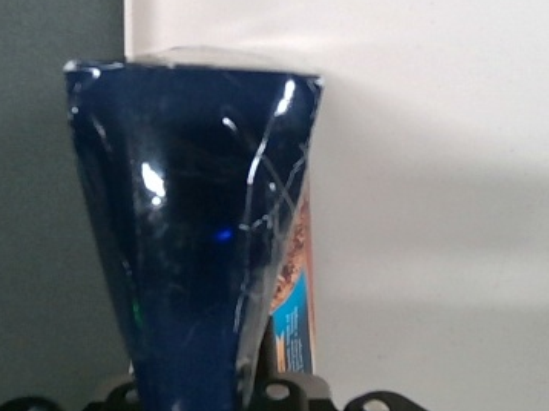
1. For alignment with the tray @ column 531, row 157, how should the TCP move across and up or down in its own frame?
(1) right by 11.1 cm, up by 4.0 cm
(2) left by 11.1 cm, up by 4.0 cm
(3) left by 11.1 cm, down by 4.0 cm
(4) right by 11.1 cm, down by 4.0 cm
(1) right by 11.1 cm, up by 4.0 cm
2. How far forward of the tool tip is the tray @ column 531, row 157, along the tool axis?
(1) 11.3 cm
(2) 5.9 cm
(2) 5.9 cm
3. Tell me which way, left or right, the TCP should go for the cookie box @ column 293, row 307.
(1) right
(2) left
(1) right
4. How far in the gripper's pointing direction does the cookie box @ column 293, row 307 lie beyond the fingertips?
1.5 cm
